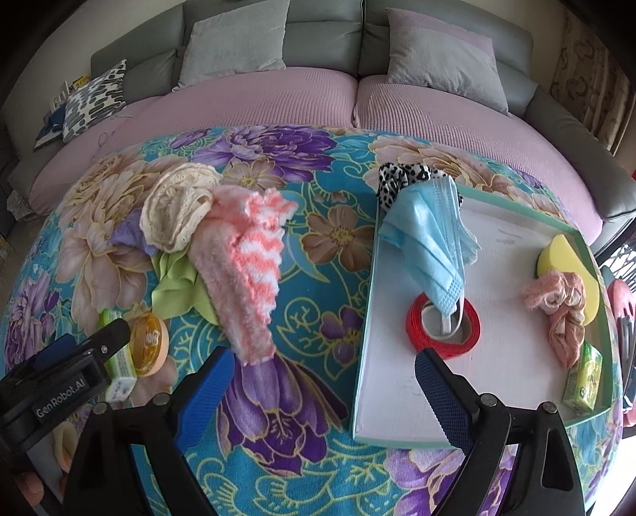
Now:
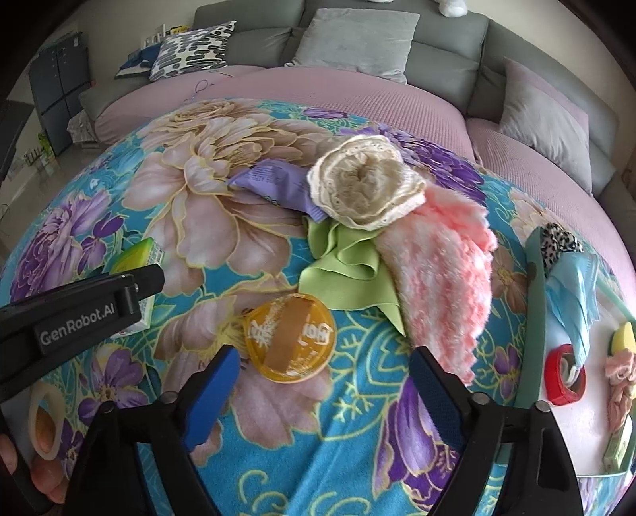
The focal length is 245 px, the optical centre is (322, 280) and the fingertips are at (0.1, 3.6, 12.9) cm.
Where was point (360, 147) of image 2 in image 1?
[166, 185]
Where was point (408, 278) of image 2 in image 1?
[206, 279]
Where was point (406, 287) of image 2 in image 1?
[208, 286]
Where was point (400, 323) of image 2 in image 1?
[212, 315]
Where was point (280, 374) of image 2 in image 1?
[140, 370]
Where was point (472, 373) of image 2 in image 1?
[273, 346]
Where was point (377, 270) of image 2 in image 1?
[194, 278]
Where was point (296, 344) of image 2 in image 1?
[143, 349]
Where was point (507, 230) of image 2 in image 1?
[357, 184]
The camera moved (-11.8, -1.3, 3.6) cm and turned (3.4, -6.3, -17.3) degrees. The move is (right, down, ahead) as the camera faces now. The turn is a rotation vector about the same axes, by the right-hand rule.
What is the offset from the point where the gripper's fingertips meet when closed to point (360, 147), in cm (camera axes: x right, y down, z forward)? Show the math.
Match in image 1: (166, 185)
Lens distortion: too large to triangulate
Depth by eye ≈ 15.9 cm
Right of the camera ≈ 2.8 cm
Down from the camera ≈ -9.7 cm
From the fingertips = (right, down, depth) - fingertips = (2.8, -9.7, 15.9) - (0.1, 3.6, 12.9) = (2.7, -13.3, 3.0) cm
Would the fingertips close on that exact spot? no
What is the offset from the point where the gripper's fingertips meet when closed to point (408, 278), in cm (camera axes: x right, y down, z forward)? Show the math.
Match in image 1: (206, 279)
Lens distortion: too large to triangulate
Depth by eye ≈ 14.2 cm
Right of the camera ≈ 5.2 cm
Down from the camera ≈ -0.1 cm
From the fingertips = (right, down, depth) - fingertips = (5.2, -0.1, 14.2) - (0.1, 3.6, 12.9) = (5.1, -3.7, 1.3) cm
Would the fingertips close on that exact spot? no
